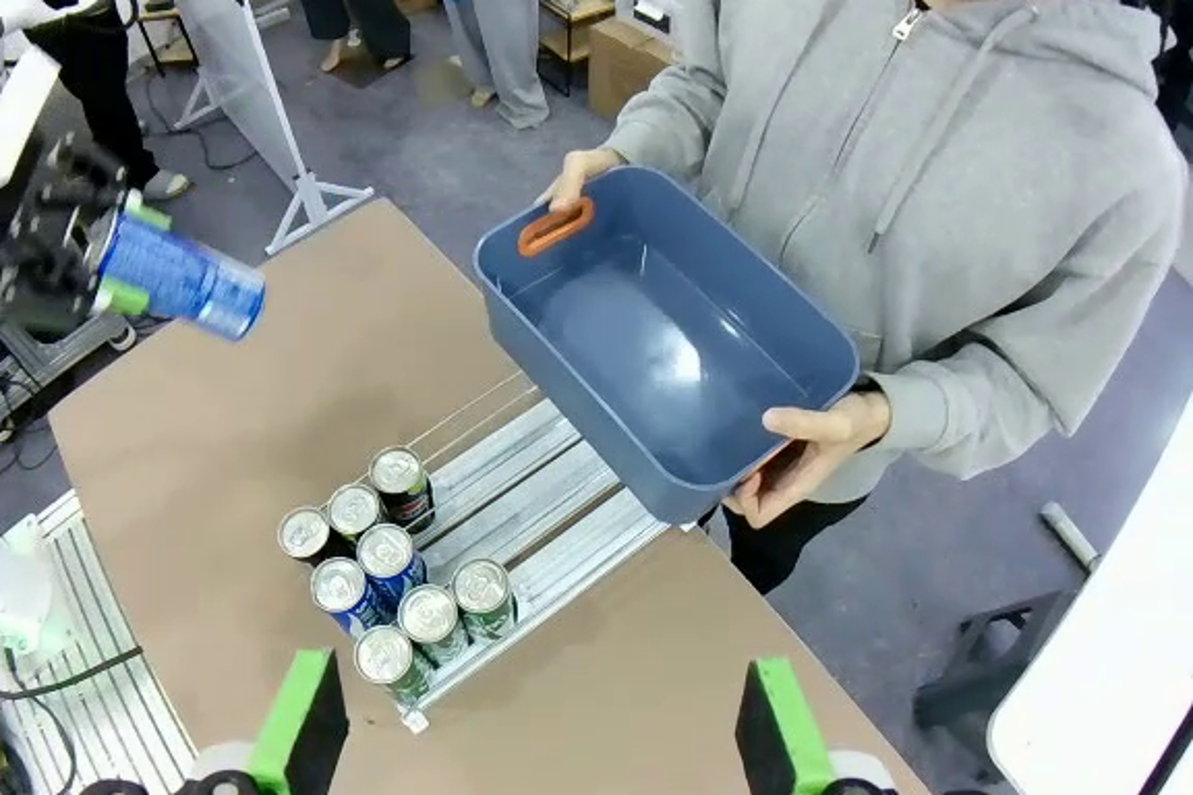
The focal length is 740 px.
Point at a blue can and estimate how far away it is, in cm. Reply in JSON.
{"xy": [160, 272], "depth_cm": 44.4}
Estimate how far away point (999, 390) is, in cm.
53.6
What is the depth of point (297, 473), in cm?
85.8
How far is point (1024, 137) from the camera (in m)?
0.396
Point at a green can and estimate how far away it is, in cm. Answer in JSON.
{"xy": [481, 586], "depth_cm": 64.8}
